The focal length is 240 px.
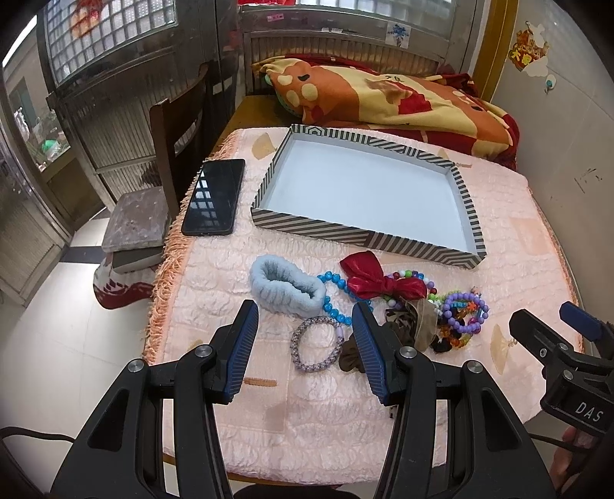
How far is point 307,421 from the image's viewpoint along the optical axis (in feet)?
0.610

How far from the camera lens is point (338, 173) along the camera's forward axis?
0.372 m

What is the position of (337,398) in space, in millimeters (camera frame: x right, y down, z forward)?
(32, 145, 199)

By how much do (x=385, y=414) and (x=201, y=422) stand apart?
21.7 cm

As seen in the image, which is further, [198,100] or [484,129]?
[198,100]

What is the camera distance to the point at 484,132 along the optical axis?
1.216 ft

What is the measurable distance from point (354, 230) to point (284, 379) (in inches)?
7.11

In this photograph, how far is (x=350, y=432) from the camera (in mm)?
180

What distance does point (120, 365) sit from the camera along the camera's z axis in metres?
0.813

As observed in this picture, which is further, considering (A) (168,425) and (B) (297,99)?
(B) (297,99)

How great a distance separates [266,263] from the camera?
232 mm

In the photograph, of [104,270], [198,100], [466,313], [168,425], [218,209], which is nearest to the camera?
[168,425]

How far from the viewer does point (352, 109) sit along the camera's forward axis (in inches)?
15.67

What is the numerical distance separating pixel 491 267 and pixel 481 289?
5.9 centimetres

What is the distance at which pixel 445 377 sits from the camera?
0.218 ft

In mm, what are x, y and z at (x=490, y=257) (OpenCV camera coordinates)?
(308, 10, 302)

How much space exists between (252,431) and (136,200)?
2.746 ft

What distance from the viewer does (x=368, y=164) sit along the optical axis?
39.2cm

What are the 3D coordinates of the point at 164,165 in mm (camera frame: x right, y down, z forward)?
(-277, -171, 389)

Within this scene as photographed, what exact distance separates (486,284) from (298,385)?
29.8cm

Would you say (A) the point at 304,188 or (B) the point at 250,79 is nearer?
(A) the point at 304,188

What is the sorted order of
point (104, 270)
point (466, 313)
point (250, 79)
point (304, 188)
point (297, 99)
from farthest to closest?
point (104, 270)
point (250, 79)
point (297, 99)
point (304, 188)
point (466, 313)

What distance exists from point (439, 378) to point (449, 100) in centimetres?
60.6
